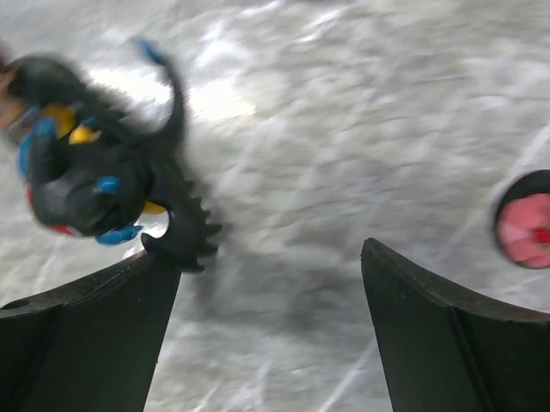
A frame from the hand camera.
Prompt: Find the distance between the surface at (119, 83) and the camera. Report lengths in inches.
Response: 5.9 in

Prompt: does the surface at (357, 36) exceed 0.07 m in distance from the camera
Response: yes

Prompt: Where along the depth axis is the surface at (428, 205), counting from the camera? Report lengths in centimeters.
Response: 15.6 cm

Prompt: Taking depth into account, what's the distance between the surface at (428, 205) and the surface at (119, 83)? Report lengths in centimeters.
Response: 15.1 cm

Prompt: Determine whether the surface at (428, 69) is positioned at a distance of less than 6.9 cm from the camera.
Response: no

